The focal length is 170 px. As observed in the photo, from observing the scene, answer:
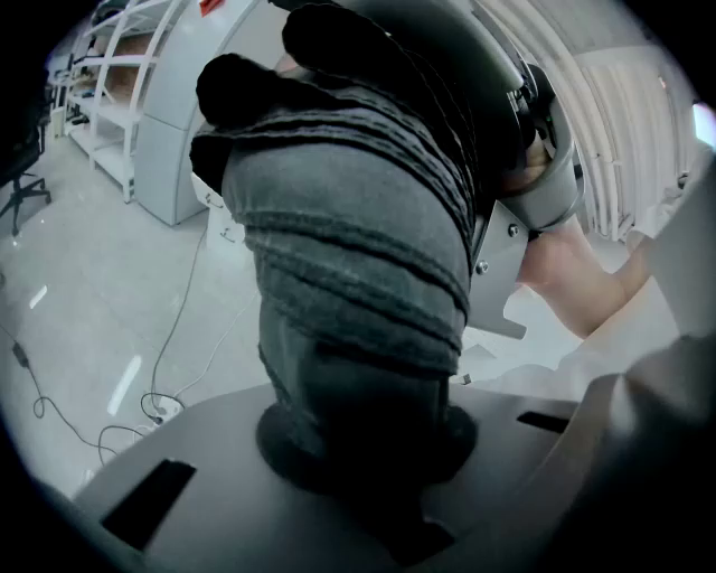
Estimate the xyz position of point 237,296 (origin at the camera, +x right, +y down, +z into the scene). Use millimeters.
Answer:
(-735, 69, 899)

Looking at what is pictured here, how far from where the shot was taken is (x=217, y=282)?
85.8cm

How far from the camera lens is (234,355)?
702mm

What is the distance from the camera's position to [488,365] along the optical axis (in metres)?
1.146

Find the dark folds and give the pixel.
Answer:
(358, 280)

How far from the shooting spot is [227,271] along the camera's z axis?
0.941 meters

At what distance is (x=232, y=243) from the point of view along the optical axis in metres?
0.900

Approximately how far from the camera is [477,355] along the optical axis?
113.2 cm

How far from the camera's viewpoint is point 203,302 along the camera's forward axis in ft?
2.430

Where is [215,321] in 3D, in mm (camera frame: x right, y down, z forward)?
(-766, 199, 734)

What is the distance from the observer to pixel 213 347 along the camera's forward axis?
2.149ft
